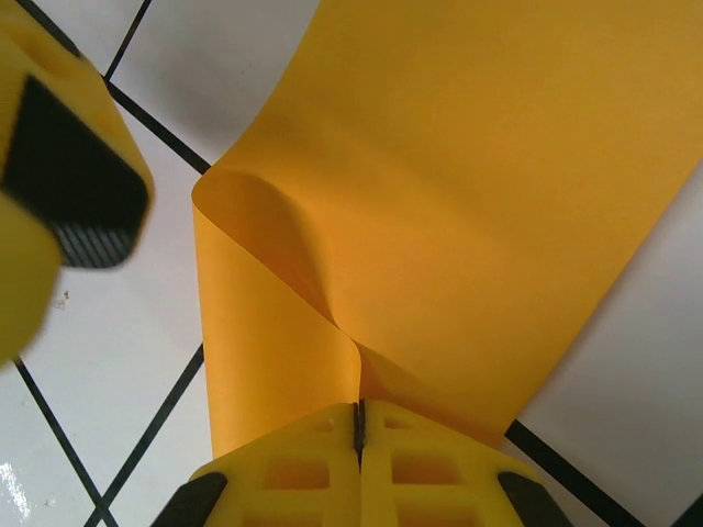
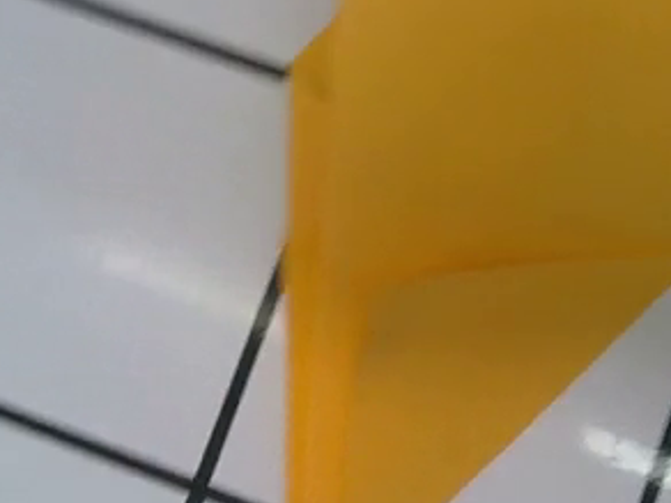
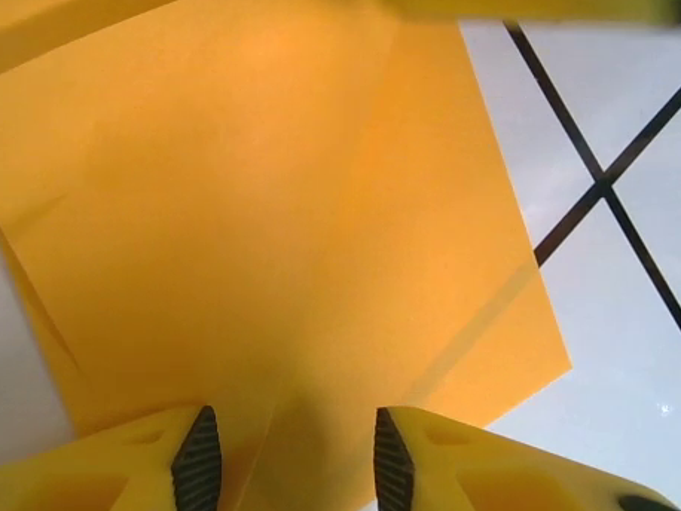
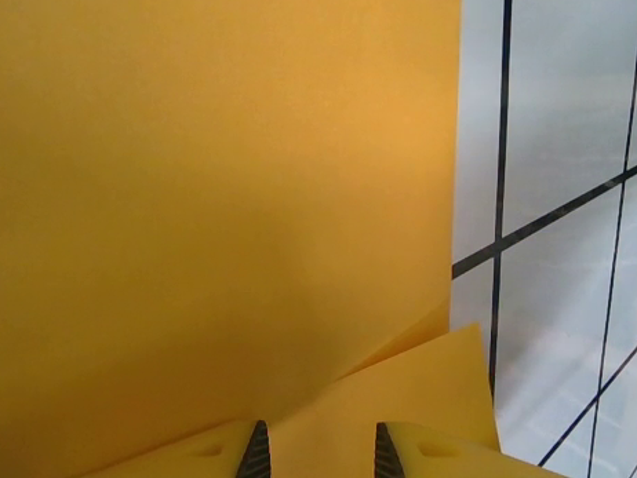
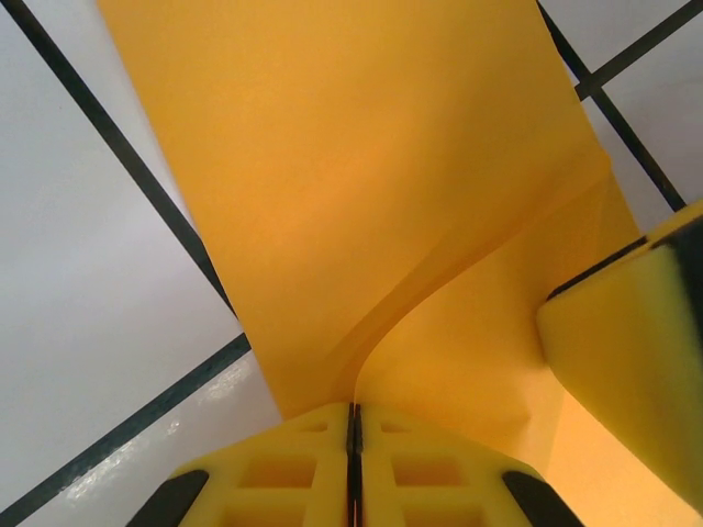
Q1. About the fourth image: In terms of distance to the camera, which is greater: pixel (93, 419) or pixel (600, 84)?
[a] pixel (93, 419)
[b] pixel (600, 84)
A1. b

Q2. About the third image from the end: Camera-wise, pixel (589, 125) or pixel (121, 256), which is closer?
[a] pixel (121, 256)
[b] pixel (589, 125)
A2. a

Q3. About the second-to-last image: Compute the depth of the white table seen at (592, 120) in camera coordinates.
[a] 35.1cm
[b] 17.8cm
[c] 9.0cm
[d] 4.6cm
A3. b

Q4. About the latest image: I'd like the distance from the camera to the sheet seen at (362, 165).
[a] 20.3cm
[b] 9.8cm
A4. b

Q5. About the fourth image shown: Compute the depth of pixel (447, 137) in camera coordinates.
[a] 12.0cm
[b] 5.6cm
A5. a

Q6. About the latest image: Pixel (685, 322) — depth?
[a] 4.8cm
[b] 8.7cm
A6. a

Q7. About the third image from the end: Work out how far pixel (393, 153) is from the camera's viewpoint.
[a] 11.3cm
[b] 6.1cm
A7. a

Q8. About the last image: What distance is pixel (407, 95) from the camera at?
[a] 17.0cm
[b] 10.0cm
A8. b

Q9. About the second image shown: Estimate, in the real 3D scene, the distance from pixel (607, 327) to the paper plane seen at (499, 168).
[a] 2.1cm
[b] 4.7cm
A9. b

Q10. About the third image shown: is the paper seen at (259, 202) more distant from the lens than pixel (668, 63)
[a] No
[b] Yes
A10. a

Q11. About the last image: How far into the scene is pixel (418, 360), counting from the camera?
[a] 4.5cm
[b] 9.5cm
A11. b

